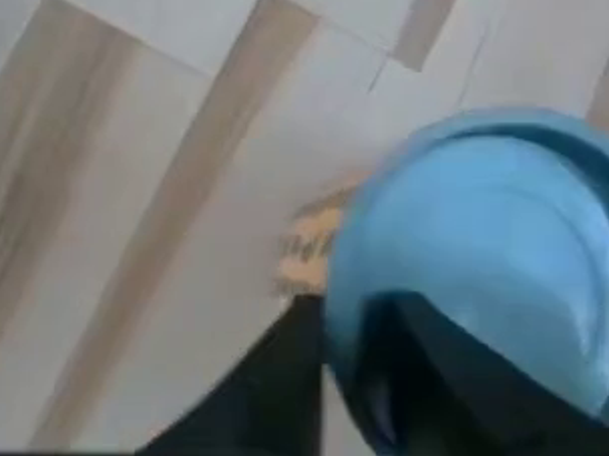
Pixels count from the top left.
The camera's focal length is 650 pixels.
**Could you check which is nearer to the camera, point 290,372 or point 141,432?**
point 290,372

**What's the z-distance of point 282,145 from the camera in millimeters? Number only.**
133

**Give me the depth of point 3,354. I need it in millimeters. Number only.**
123

